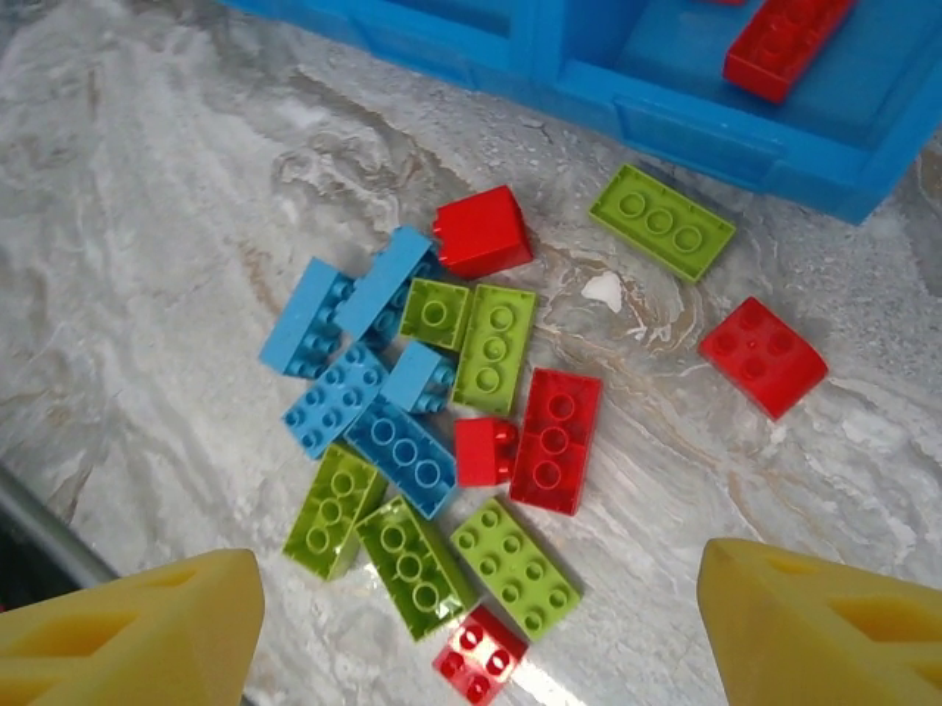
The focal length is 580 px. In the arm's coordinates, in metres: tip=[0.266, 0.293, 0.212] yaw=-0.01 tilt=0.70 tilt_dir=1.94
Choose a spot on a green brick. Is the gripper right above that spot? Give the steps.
Green brick: at (537, 596)
Going straight down, the gripper lands at: (600, 501)
Error right in the image ~ -0.031 m
Error up in the image ~ -0.043 m
Image right, in the arm's axes = (cos(yaw), sin(yaw)) = (cos(-0.01), sin(-0.01)) = (1.000, -0.010)
Image up, in the arm's axes = (-sin(yaw), cos(yaw)) = (0.010, 1.000)
Move = error right * image right + error up * image up = -0.031 * (1.000, -0.010) + (-0.043) * (0.010, 1.000) = (-0.031, -0.043) m
Target = tip + move = (0.266, 0.293) + (-0.031, -0.043) = (0.235, 0.250) m
Length of the move = sqrt((-0.031)**2 + (-0.043)**2) = 0.053 m
Lined up (within 0.02 m)? 0.053 >= 0.02, so no
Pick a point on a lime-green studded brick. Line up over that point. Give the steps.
Lime-green studded brick: at (645, 212)
Going straight down, the gripper lands at: (600, 501)
Error right in the image ~ 0.032 m
Error up in the image ~ 0.139 m
Image right, in the arm's axes = (cos(yaw), sin(yaw)) = (cos(-0.01), sin(-0.01)) = (1.000, -0.010)
Image up, in the arm's axes = (-sin(yaw), cos(yaw)) = (0.010, 1.000)
Move = error right * image right + error up * image up = 0.032 * (1.000, -0.010) + 0.139 * (0.010, 1.000) = (0.033, 0.139) m
Target = tip + move = (0.266, 0.293) + (0.033, 0.139) = (0.299, 0.432) m
Length of the move = sqrt(0.033**2 + 0.139**2) = 0.143 m
Lined up already (within 0.02 m)? 0.143 >= 0.02, so no
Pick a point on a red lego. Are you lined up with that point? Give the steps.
Red lego: at (754, 349)
Going straight down, the gripper lands at: (600, 501)
Error right in the image ~ 0.072 m
Error up in the image ~ 0.066 m
Image right, in the arm's axes = (cos(yaw), sin(yaw)) = (cos(-0.01), sin(-0.01)) = (1.000, -0.010)
Image up, in the arm's axes = (-sin(yaw), cos(yaw)) = (0.010, 1.000)
Move = error right * image right + error up * image up = 0.072 * (1.000, -0.010) + 0.066 * (0.010, 1.000) = (0.073, 0.065) m
Target = tip + move = (0.266, 0.293) + (0.073, 0.065) = (0.339, 0.358) m
Length of the move = sqrt(0.073**2 + 0.065**2) = 0.098 m
Lined up (within 0.02 m)? 0.098 >= 0.02, so no
